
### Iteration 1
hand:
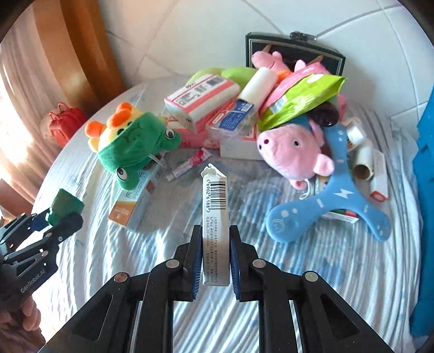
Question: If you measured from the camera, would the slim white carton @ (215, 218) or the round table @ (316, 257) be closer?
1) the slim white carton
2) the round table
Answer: 1


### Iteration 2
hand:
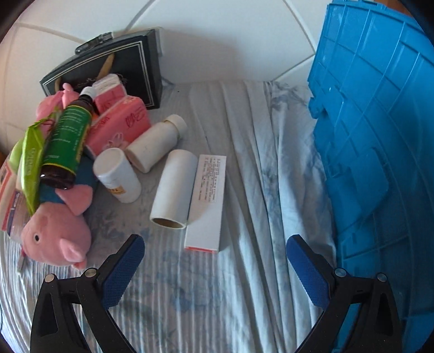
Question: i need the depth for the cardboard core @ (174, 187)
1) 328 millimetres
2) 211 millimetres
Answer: 2

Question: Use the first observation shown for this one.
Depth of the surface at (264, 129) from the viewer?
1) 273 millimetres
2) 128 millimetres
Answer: 1


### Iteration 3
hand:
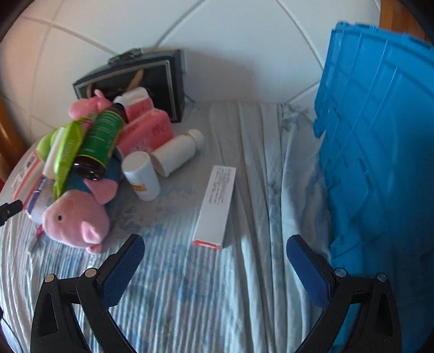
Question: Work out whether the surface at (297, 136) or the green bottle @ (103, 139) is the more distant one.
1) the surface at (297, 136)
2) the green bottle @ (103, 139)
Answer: 1


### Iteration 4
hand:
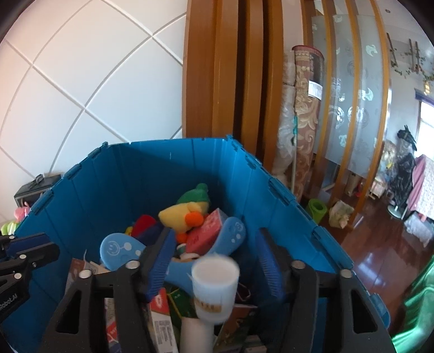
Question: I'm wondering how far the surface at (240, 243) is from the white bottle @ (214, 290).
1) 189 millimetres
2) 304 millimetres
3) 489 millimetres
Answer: 1

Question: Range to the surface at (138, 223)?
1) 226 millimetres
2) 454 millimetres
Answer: 2

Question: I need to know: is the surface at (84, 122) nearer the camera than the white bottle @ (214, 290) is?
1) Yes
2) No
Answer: 2

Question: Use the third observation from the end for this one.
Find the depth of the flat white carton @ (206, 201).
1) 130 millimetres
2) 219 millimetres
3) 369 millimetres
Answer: 2


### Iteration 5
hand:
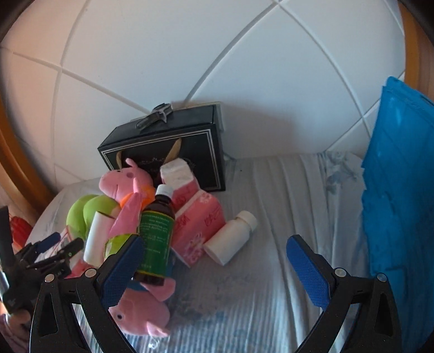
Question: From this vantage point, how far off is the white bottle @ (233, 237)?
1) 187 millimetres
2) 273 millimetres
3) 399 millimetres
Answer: 2

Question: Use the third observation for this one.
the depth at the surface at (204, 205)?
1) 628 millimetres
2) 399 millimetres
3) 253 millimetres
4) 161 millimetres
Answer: 3

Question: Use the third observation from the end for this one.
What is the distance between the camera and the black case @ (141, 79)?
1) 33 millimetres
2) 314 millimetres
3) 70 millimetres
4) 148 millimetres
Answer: 2

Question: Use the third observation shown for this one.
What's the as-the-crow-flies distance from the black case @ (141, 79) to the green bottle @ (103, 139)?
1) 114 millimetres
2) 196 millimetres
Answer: 2

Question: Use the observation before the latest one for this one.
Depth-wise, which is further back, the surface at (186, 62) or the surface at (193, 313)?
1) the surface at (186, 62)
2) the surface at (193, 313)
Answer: 1

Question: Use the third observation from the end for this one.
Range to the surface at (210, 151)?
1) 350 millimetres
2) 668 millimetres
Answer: 1

